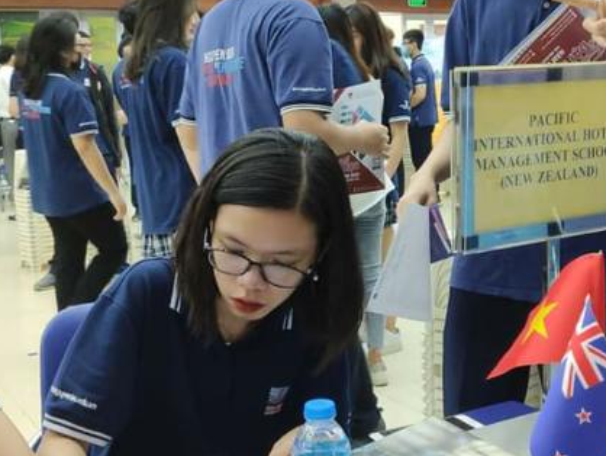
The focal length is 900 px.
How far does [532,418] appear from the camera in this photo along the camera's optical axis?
119 centimetres

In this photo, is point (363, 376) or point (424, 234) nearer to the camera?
point (424, 234)

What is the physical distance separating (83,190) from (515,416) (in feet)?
8.51

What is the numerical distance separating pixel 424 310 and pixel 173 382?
39 centimetres

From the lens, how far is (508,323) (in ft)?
5.03

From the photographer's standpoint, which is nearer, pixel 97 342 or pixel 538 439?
pixel 538 439

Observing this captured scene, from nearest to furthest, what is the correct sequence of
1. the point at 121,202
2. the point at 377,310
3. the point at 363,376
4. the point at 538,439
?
the point at 538,439, the point at 377,310, the point at 363,376, the point at 121,202

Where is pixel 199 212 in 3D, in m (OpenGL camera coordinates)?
(-0.13, 0.02, -1.19)

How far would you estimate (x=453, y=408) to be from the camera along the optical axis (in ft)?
5.18

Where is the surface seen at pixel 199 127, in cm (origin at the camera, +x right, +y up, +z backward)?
(-26, 25, -230)

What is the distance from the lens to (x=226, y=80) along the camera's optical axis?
2140mm

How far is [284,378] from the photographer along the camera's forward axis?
1288mm

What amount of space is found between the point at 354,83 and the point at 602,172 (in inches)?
67.6

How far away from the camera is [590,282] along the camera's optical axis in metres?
0.79

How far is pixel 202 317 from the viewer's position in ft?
3.99

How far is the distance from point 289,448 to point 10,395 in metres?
2.46

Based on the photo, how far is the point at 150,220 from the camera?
299cm

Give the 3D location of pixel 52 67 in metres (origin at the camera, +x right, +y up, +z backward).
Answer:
(-0.95, 0.62, -3.55)

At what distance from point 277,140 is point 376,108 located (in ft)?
3.80

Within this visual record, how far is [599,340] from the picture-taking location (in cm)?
74

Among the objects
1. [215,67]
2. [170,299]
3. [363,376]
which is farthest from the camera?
[215,67]

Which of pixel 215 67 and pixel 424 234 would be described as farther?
pixel 215 67

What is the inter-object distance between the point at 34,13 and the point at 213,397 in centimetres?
799
